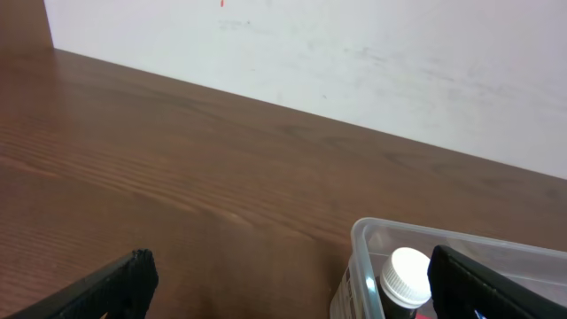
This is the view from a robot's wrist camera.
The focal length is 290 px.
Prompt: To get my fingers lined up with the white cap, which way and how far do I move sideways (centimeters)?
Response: 7 to the right

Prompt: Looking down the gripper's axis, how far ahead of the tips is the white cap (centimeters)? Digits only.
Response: 4

